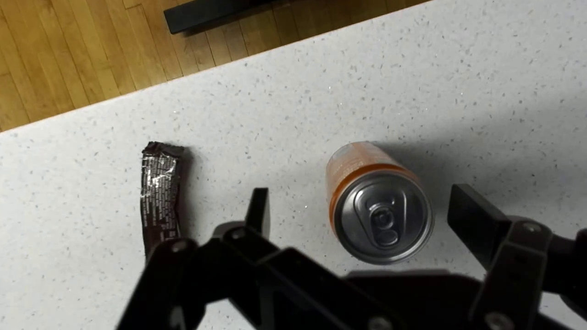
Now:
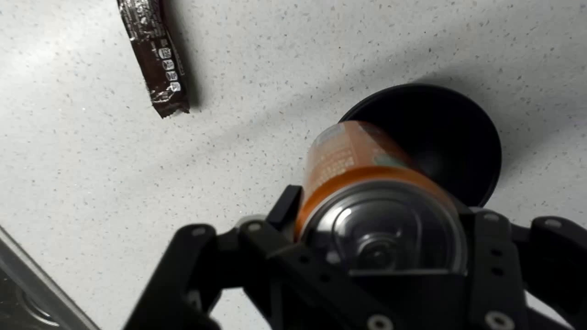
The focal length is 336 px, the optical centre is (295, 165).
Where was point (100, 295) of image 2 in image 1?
out of view
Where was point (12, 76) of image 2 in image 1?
[22, 223]
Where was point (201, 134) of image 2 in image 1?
hidden
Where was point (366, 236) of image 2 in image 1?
moved
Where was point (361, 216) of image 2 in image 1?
moved
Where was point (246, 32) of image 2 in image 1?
hidden
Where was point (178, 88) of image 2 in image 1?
hidden
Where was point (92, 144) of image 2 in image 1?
[77, 294]
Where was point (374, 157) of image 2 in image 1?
moved
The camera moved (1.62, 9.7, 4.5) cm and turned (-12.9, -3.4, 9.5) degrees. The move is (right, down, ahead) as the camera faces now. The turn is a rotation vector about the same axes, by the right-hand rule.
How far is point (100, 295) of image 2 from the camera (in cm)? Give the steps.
Same point in image 1: out of view, so can't triangulate
Depth by eye ≈ 38.5 cm
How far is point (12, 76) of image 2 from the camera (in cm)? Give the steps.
Same point in image 1: (22, 223)
Lens distortion: small
Without the rotation = (22, 223) rotated by (12.9, 3.4, -9.5) degrees = (66, 186)
Shift in y = 186 - 76 = 110 px
Pixels from centre = 186 - 165 = 21 px
Depth = (focal length * move down - pixels from centre * move ahead) / shift = (336 * 9.7 - 21 * 4.5) / 110 = (3259.2 - 94.5) / 110 = 3164.7 / 110 = 28.8 cm
